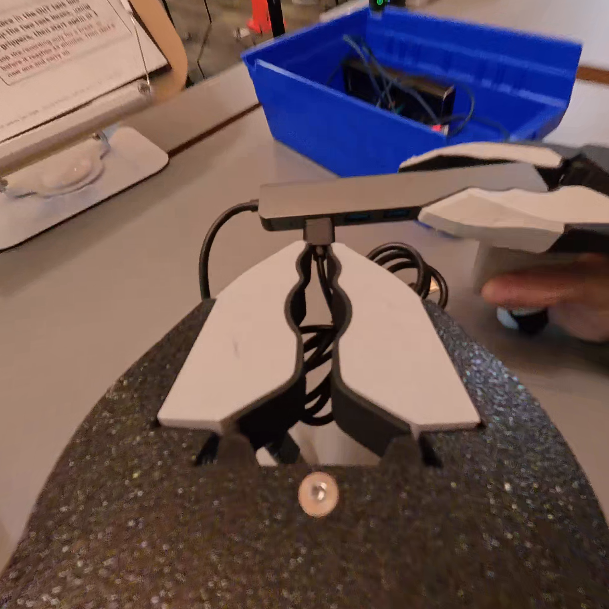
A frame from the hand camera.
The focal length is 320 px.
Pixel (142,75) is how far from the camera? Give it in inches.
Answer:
The depth of pixel (142,75) is 12.9 inches.
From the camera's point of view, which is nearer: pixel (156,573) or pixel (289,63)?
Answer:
Of the two, pixel (156,573) and pixel (289,63), the one nearest the camera is pixel (156,573).
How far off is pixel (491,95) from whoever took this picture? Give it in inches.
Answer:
Pixel (491,95) has a depth from the camera of 13.5 inches.
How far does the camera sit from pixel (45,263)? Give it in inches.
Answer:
Measured from the camera, pixel (45,263) is 13.8 inches away.
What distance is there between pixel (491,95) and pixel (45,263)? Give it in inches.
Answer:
The straight-line distance between pixel (491,95) and pixel (45,263) is 20.8 inches.
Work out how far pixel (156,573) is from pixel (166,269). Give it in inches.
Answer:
The estimated distance from pixel (166,269) to pixel (156,573) is 12.1 inches.
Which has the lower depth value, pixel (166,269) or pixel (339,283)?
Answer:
Looking at pixel (166,269) and pixel (339,283), the camera sits closer to pixel (339,283).
